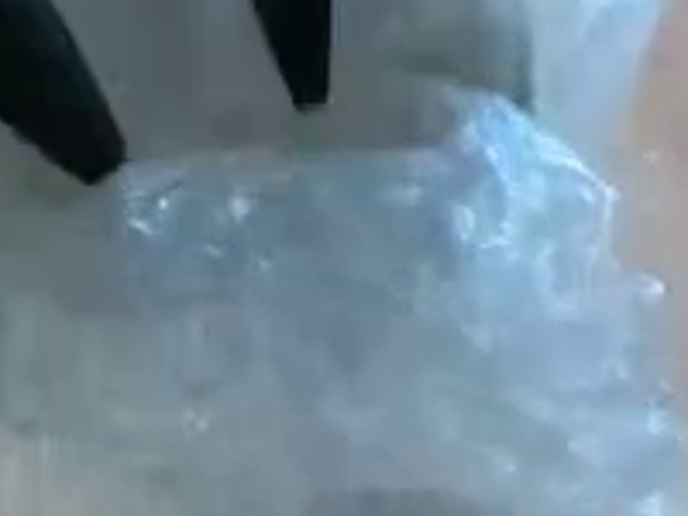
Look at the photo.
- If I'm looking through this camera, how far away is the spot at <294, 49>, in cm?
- about 12.7cm
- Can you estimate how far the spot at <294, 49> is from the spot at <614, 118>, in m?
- about 0.130m
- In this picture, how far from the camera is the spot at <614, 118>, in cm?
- about 24.0cm
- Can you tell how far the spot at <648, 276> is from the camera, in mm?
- about 222mm
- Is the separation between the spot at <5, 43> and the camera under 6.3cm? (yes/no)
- no
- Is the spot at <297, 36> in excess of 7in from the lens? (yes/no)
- no
